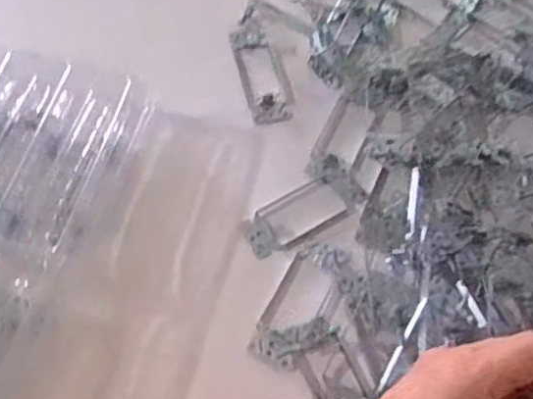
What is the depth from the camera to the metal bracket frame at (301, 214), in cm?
50.5
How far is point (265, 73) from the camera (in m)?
0.560
